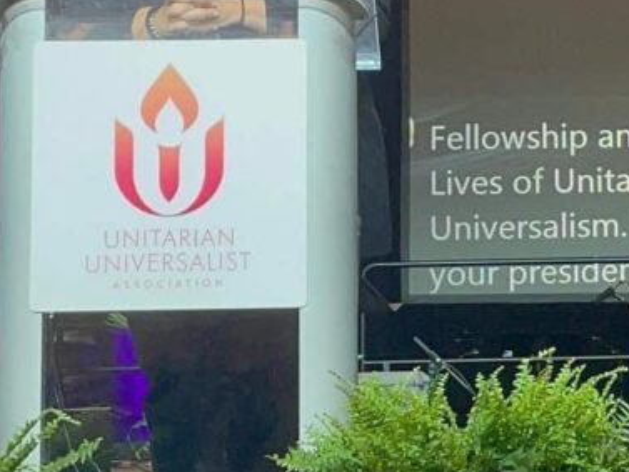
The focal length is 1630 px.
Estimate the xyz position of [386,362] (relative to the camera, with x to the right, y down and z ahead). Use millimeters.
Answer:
(365, 642, 8325)

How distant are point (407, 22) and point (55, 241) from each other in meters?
6.77

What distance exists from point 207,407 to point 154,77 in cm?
47

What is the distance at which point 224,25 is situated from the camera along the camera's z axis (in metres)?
2.22

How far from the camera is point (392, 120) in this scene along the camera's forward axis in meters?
8.76

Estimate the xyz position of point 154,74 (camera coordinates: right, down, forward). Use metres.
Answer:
(-0.21, -0.21, 2.20)

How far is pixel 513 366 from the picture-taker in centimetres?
824

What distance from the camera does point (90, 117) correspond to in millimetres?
2186

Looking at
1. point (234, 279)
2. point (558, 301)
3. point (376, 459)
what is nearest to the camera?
point (376, 459)

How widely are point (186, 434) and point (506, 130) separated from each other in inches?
255

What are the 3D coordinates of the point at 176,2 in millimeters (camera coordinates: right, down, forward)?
(-187, -317, 2242)

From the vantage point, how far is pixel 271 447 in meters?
2.28

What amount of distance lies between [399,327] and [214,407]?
6.38m

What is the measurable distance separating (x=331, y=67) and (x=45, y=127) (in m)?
0.39

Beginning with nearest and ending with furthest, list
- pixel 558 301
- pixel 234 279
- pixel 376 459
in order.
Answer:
pixel 376 459
pixel 234 279
pixel 558 301

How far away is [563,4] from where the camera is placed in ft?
28.7

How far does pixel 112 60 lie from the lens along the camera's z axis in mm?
2202

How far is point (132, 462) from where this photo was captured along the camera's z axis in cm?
235

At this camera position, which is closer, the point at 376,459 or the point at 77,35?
the point at 376,459

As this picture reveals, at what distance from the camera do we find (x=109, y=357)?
8.45 feet

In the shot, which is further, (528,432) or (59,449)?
(59,449)

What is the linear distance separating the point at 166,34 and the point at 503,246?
6482 millimetres

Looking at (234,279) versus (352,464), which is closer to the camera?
(352,464)
